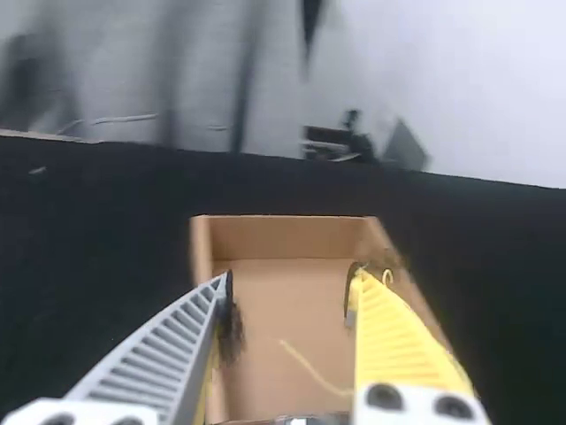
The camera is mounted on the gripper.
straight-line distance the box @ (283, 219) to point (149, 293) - 4.9 in.
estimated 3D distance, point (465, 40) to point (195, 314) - 54.8 in.
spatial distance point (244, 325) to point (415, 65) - 56.9 in.
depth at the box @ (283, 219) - 13.8 in.
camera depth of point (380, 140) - 71.7 in.
